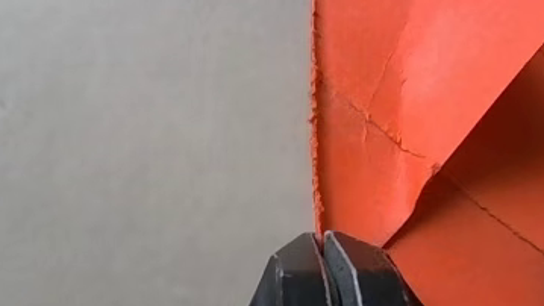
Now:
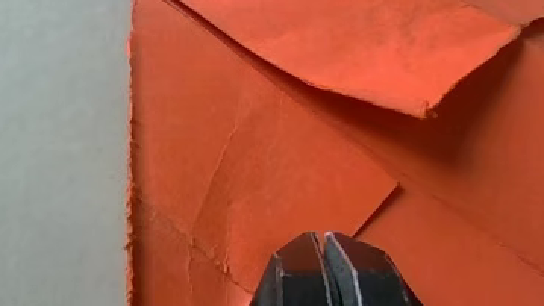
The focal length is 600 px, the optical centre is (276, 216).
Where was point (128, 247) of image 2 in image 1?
[312, 120]
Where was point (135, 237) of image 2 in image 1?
[318, 111]
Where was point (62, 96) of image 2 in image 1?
out of view
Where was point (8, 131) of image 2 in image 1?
[202, 8]
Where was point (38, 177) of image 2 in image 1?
[230, 53]
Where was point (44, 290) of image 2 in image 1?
[237, 151]
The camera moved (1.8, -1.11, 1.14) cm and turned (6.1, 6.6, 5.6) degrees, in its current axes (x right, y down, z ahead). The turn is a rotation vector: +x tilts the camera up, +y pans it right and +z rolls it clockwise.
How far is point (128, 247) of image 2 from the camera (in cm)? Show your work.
In image 1: (312, 120)
Lens distortion: small
Corrected for the turn = (312, 120) rotated by (-6.1, -6.6, -5.6) degrees = (236, 185)
Shift in x = 236 − 128 = 108 px
Pixels from centre = 236 − 276 = -40 px
Depth = (focal length × move right − pixels from centre × move ahead) ÷ shift = (600 × 1.8 − (-40) × 1.14) ÷ 108 = (1080 − (-45.6)) ÷ 108 = 1125.6 ÷ 108 = 10.4 cm
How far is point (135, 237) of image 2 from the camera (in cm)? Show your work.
In image 1: (318, 111)
Lens distortion: small
Corrected for the turn = (318, 111) rotated by (-6.1, -6.6, -5.6) degrees = (242, 176)
Shift in x = 242 − 135 = 107 px
Pixels from centre = 242 − 276 = -34 px
Depth = (focal length × move right − pixels from centre × move ahead) ÷ shift = (600 × 1.8 − (-34) × 1.14) ÷ 107 = (1080 − (-38.76)) ÷ 107 = 1118.76 ÷ 107 = 10.5 cm
